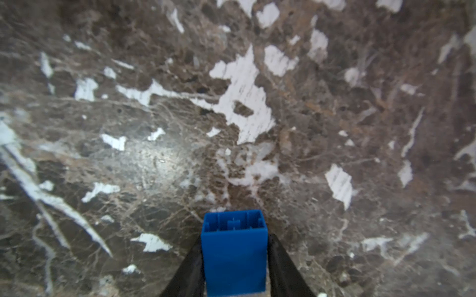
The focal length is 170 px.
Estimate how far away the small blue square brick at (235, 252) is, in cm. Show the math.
Physical size ~ 3.1 cm
Endpoints: (202, 255), (266, 250)
Apparent size = sqrt((266 - 202)**2 + (255 - 250)**2) = 64 px
Distance from the camera = focal length * physical size / apparent size = 170 * 3.1 / 64 = 8.2 cm
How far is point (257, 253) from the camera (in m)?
0.081
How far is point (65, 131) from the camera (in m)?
0.077
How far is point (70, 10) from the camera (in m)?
0.066
